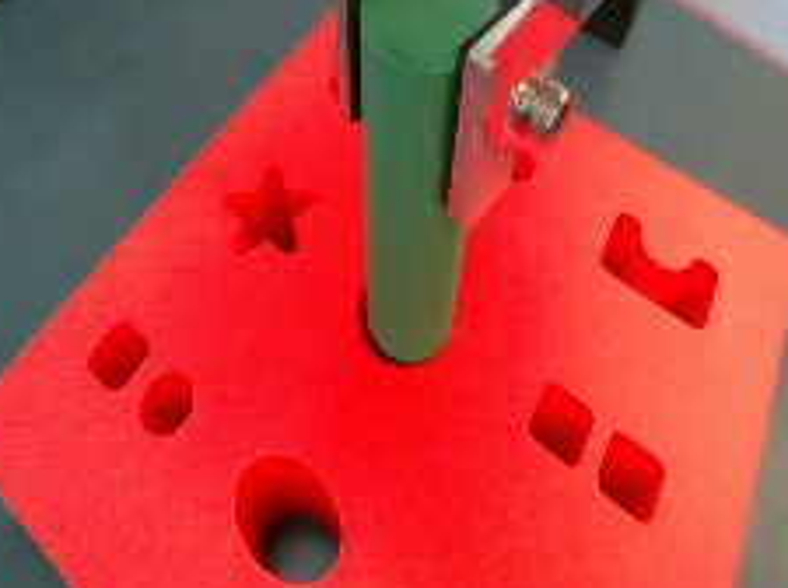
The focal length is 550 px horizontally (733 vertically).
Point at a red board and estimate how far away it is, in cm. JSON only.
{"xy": [558, 498], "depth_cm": 17.4}
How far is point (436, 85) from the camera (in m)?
0.12
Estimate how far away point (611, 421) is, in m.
0.19
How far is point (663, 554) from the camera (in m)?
0.17
